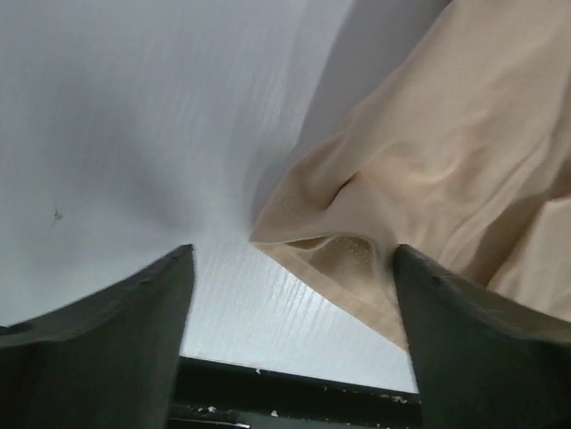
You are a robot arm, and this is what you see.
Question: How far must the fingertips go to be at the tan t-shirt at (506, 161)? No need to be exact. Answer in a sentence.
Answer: Measured from the fingertips, the tan t-shirt at (506, 161) is 10 cm away.

